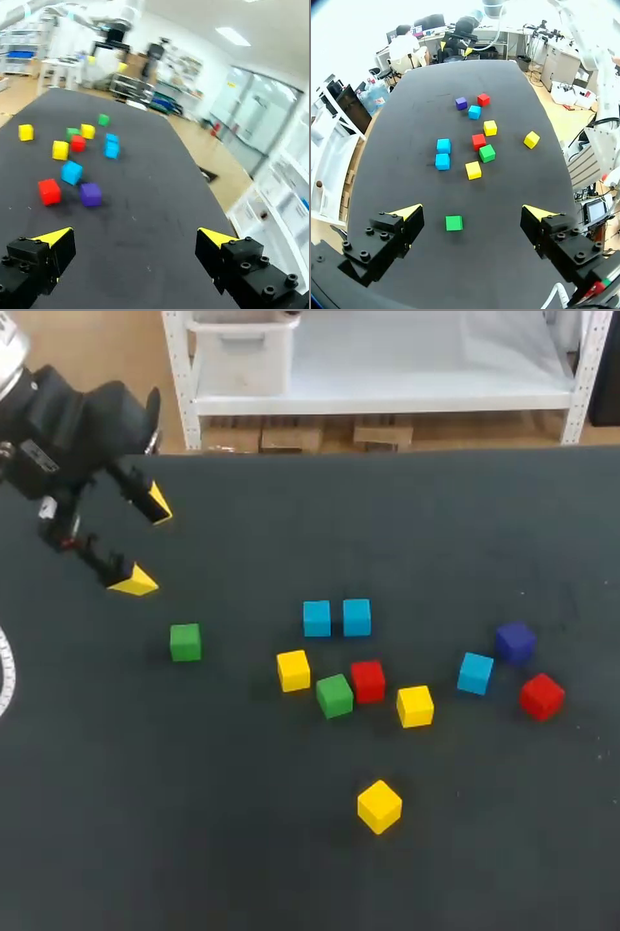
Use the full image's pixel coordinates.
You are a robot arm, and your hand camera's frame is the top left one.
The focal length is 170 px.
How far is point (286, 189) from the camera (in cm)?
95.7
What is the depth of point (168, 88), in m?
4.043
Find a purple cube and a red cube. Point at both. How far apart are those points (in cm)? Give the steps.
Purple cube: at (90, 193), depth ~ 28.3 cm
Red cube: at (49, 190), depth ~ 25.1 cm
Difference in the image plane ~ 6.4 cm
Depth difference = 28.3 - 25.1 = 3.2 cm
Total distance = sqrt(difference in the image plane**2 + depth difference**2) = sqrt(6.4**2 + 3.2**2) = 7.2 cm
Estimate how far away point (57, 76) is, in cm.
228.7
